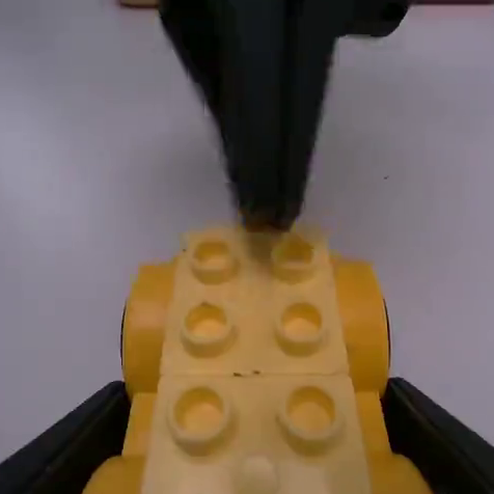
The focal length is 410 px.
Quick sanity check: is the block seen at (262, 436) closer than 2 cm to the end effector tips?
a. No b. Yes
a
